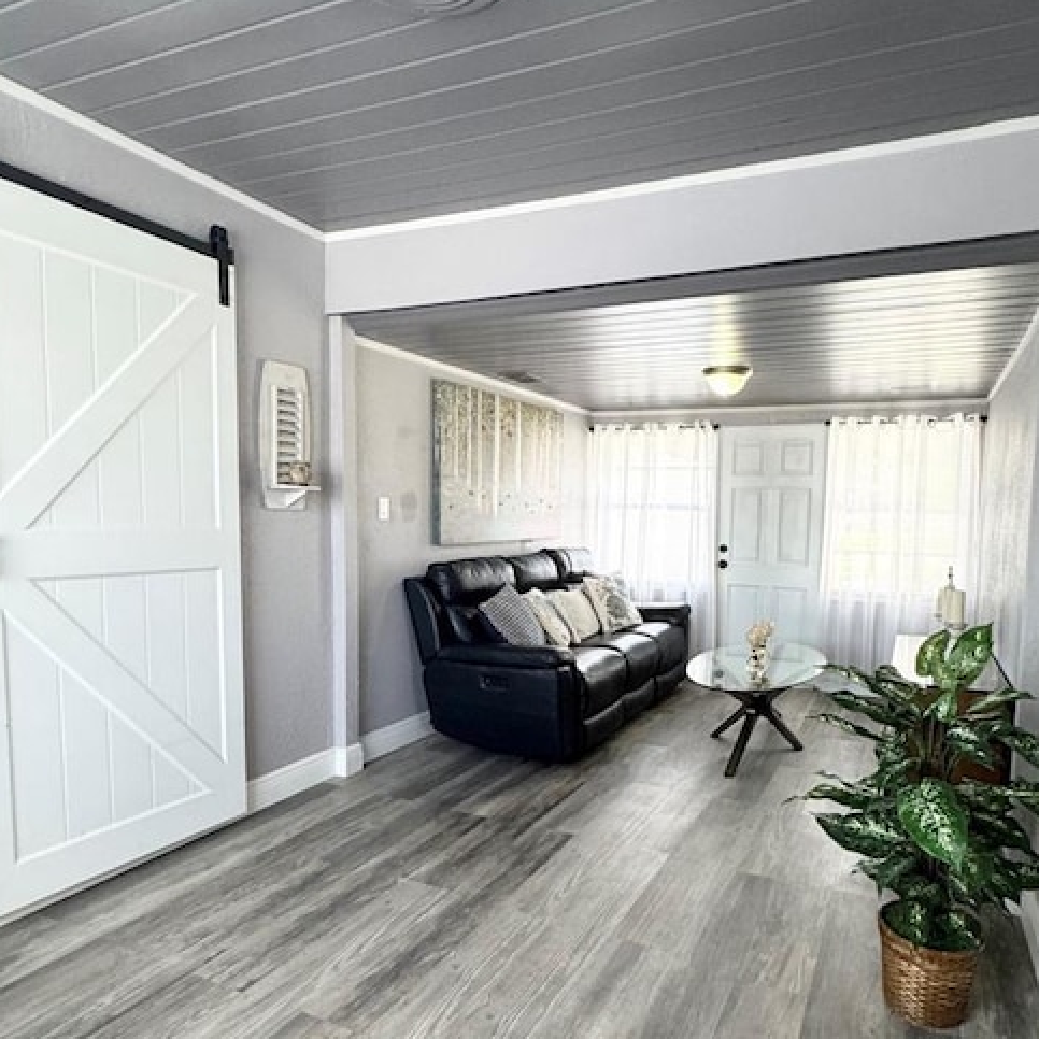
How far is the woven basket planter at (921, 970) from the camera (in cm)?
172.4
